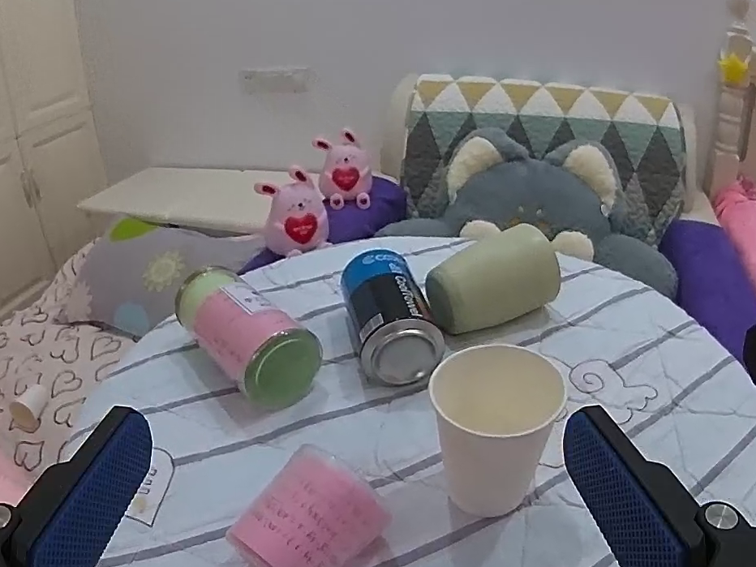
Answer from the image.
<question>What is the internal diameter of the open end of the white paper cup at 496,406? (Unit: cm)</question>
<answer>6.5 cm</answer>
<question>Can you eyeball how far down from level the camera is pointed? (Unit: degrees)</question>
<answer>31°</answer>
